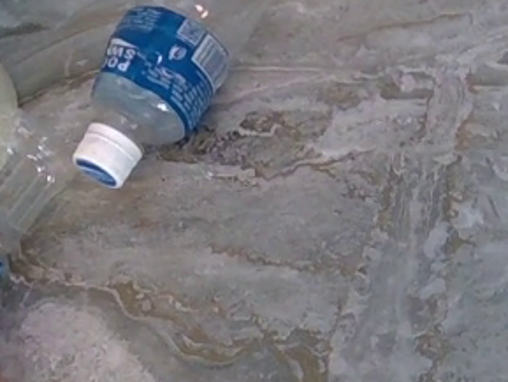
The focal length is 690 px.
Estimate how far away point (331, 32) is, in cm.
38.0
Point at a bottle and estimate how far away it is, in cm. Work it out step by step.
Location: (171, 50)
Opposite edges: (120, 22), (224, 80)
Span in the image = sqrt((224 - 120)^2 + (80 - 22)^2) = 119 px
Physical span ≈ 6.3 cm
Distance from the camera = focal length * physical span / span in the image = 690 * 6.3 / 119 = 36.5 cm
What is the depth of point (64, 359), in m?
0.339
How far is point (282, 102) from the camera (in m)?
0.367
